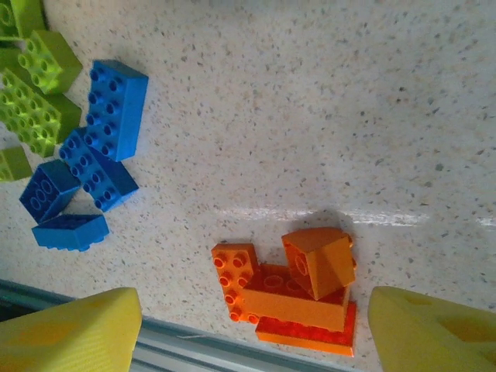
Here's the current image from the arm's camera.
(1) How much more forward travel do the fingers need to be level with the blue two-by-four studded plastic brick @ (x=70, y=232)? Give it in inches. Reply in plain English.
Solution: The axial distance from the jaws to the blue two-by-four studded plastic brick @ (x=70, y=232) is 5.8 in.
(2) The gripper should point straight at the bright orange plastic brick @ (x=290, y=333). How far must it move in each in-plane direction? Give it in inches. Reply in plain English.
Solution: To point right at the bright orange plastic brick @ (x=290, y=333), I need to shift 1.0 in to the right and 3.8 in down.
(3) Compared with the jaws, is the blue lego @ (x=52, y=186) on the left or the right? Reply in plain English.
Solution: The side of the gripper that the blue lego @ (x=52, y=186) is on is the left.
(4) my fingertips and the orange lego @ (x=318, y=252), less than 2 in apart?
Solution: Nope
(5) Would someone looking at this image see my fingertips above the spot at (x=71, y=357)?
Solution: Yep.
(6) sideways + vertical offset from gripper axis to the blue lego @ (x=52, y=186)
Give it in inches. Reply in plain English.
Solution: The in-plane displacement from the gripper axis to the blue lego @ (x=52, y=186) amounts to 6.9 in to the left and 1.7 in down.
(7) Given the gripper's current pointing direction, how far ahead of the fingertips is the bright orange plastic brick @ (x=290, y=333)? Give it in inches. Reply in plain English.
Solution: Along where the gripper points, the separation between its tips and the bright orange plastic brick @ (x=290, y=333) is 2.6 in.
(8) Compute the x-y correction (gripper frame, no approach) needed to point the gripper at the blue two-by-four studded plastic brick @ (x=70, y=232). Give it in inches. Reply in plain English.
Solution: To line the gripper up with the blue two-by-four studded plastic brick @ (x=70, y=232) in its own frame, it should move 6.1 in to the left and 3.0 in down.
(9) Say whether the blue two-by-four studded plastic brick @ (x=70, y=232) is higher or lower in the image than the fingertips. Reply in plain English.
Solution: In the image, the blue two-by-four studded plastic brick @ (x=70, y=232) appears higher than the fingertips.
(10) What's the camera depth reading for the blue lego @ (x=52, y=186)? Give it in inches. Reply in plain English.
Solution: From where the picture was taken, the blue lego @ (x=52, y=186) is about 10.4 in away.
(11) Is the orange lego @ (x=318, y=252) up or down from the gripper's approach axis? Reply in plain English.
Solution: In the gripper frame, the vertical direction toward the orange lego @ (x=318, y=252) is down.
